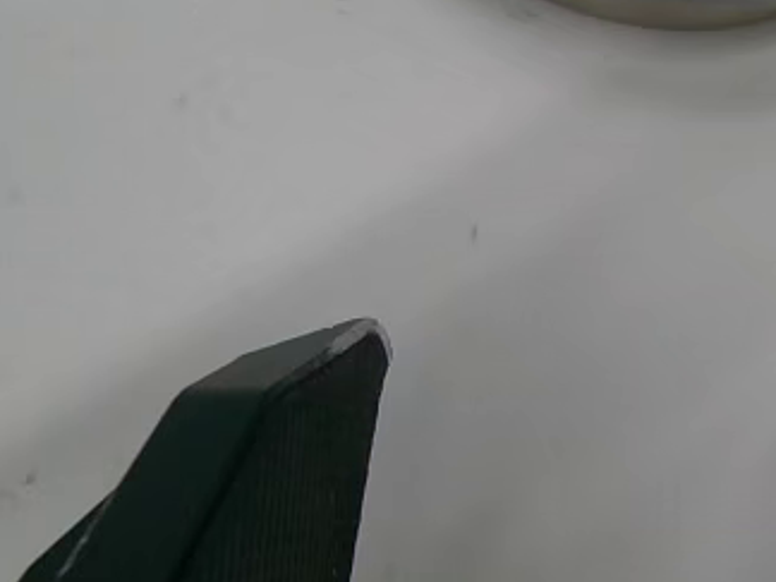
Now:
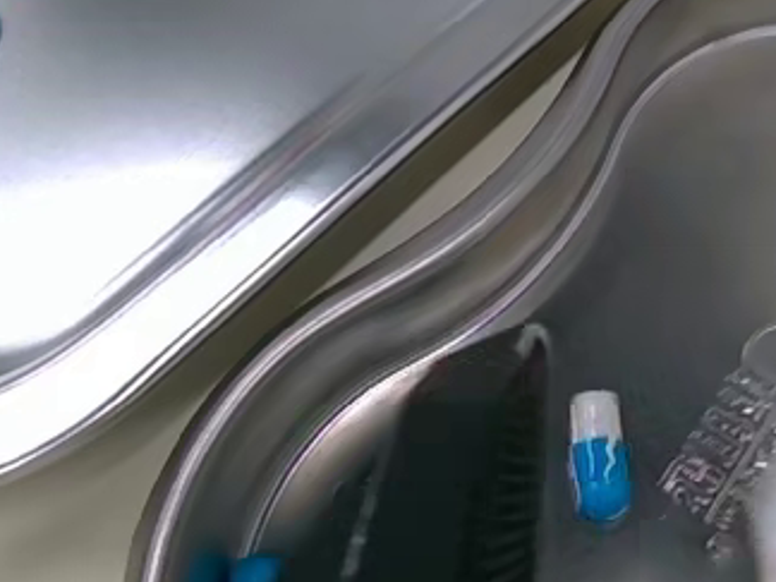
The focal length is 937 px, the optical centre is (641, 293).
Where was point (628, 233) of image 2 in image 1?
out of view
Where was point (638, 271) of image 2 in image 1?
out of view
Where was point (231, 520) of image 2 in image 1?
out of view
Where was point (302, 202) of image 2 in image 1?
out of view
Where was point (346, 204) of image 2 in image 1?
out of view
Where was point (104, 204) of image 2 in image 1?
out of view
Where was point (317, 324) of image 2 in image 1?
out of view
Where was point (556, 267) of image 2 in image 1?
out of view
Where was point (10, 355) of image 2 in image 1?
out of view
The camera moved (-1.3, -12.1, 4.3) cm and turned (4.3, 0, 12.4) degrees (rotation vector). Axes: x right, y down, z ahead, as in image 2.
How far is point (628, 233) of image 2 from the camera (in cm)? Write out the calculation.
Same point in image 1: out of view, so can't triangulate
Depth by eye ≈ 16.1 cm
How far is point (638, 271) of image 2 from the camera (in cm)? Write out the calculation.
Same point in image 1: out of view, so can't triangulate
Depth by eye ≈ 16.0 cm
